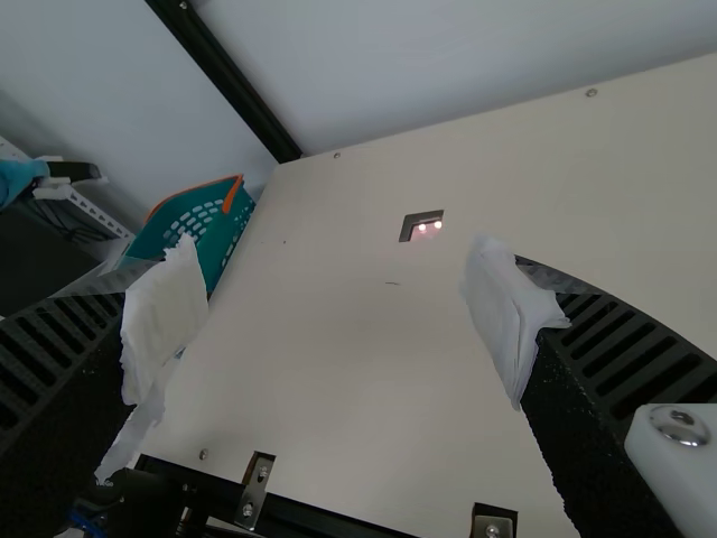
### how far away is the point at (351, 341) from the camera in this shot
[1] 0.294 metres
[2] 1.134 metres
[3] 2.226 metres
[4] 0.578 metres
4

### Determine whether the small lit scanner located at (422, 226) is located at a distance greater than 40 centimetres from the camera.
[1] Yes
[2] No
1

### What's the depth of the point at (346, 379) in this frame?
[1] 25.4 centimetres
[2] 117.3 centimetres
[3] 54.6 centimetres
3

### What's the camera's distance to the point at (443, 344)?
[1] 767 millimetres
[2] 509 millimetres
2

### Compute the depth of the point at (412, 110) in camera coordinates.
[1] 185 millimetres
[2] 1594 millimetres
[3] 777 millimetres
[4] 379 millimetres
3

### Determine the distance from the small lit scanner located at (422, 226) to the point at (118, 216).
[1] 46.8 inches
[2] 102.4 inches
1

